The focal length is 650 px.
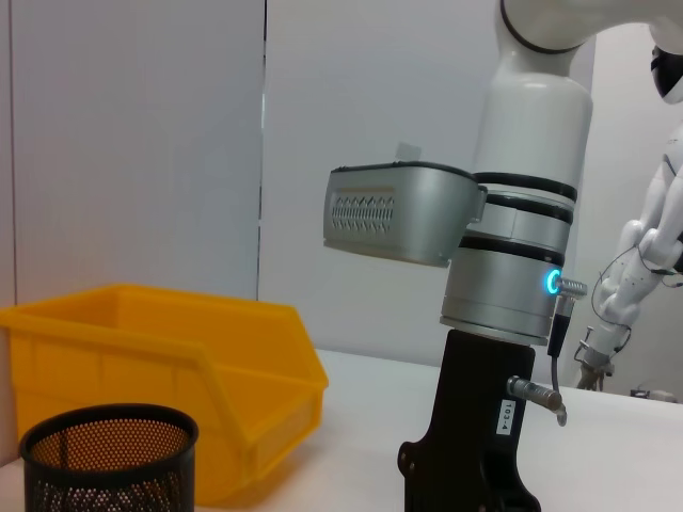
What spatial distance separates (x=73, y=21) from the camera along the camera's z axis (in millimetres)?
538

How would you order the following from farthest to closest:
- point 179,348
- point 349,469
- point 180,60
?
point 180,60 → point 349,469 → point 179,348

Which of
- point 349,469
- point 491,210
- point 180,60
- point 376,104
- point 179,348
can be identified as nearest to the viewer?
point 491,210

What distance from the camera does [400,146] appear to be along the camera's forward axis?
2.636 ft

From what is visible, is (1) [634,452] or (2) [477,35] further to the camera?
(2) [477,35]

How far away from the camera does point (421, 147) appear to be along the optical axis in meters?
0.800

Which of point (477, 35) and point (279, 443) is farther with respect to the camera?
point (477, 35)

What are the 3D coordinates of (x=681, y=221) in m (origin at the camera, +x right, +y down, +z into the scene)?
(0.938, -0.102, 1.774)

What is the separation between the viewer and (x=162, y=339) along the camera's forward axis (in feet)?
1.428

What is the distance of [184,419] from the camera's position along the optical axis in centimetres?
34.5

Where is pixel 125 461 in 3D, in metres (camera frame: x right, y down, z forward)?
(-0.113, 0.110, 0.355)

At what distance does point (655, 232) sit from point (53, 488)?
1851 millimetres

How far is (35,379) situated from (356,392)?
1.062 feet

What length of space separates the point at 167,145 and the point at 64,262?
0.585 feet

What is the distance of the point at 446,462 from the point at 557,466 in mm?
201

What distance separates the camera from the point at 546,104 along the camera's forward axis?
0.375 metres

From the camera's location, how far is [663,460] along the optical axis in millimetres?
563

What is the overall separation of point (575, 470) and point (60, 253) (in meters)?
0.462

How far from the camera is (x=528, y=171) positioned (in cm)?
37.3

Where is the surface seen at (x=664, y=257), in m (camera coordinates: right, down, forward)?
(0.903, -0.004, 1.798)

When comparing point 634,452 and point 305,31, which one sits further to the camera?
point 305,31

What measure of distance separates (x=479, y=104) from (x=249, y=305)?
398mm

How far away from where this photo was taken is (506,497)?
36.1 centimetres
